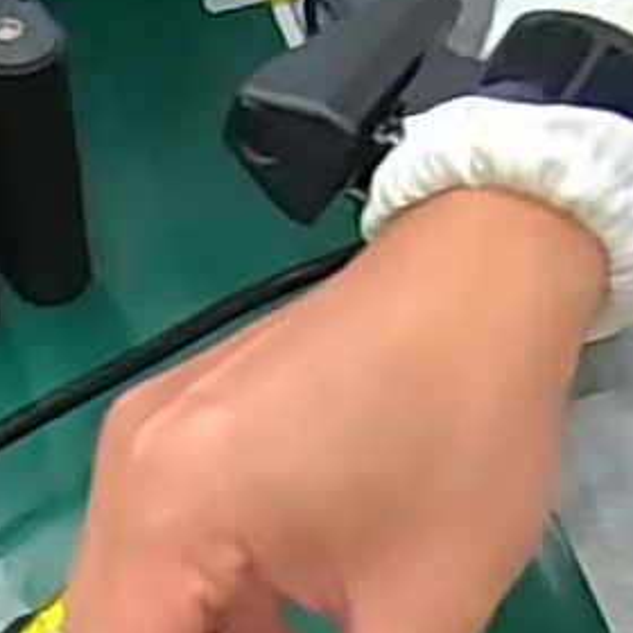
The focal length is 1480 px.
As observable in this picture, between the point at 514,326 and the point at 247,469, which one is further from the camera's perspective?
the point at 514,326

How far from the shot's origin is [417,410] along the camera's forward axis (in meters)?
0.27

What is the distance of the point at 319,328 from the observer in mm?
278

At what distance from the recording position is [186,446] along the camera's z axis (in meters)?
0.26

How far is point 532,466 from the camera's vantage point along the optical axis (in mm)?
285

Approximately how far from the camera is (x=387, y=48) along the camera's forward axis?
34.7 cm

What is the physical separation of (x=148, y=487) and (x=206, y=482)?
0.42 inches

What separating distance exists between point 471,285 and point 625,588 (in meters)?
0.21

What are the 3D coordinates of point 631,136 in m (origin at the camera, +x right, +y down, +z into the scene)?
(0.063, -0.036, 0.291)

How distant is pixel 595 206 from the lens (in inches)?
11.44

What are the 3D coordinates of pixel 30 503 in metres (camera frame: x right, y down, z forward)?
(-0.091, 0.059, 0.476)

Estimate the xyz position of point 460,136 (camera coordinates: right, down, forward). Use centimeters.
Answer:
(2.9, -3.7, 29.9)

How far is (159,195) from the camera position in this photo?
647 millimetres

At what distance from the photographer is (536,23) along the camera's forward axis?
320 millimetres

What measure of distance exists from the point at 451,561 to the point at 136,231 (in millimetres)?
399

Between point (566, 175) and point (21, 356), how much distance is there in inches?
11.18

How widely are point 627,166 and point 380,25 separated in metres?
0.09

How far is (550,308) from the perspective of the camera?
11.39 inches
